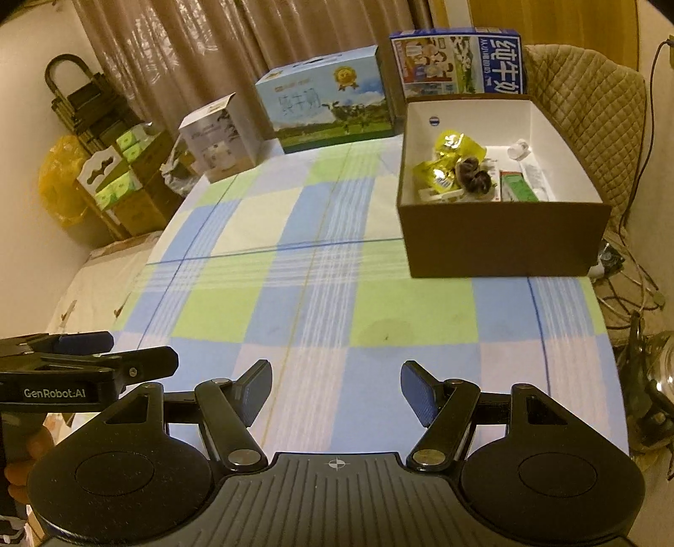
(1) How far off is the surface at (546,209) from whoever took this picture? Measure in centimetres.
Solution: Its depth is about 26.0 cm.
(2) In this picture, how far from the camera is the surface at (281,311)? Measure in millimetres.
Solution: The surface at (281,311) sits about 424 mm away.
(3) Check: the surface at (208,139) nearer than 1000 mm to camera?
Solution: yes
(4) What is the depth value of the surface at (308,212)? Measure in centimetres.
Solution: I'd say 54.7 cm.
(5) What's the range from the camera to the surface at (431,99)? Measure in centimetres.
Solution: Maybe 48.4 cm.
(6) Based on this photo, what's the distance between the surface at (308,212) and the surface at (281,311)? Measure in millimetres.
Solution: 209 mm
